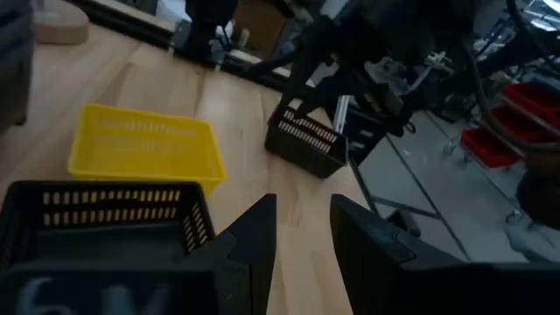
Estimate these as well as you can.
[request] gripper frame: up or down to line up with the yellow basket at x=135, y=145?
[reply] down
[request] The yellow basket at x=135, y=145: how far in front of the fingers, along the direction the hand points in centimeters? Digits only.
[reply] 25.8
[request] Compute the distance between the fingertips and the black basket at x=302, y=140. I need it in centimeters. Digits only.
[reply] 38.3
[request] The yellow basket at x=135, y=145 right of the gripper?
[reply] No.
